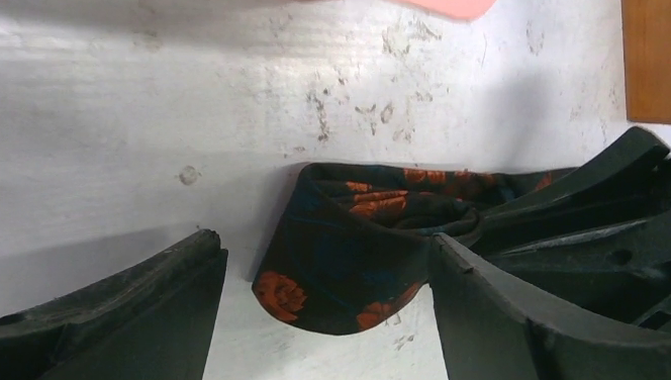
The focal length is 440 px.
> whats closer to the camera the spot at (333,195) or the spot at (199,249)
The spot at (199,249)
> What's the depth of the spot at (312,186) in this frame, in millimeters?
About 167 mm
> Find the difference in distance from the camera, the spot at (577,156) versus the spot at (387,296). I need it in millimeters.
About 179 mm
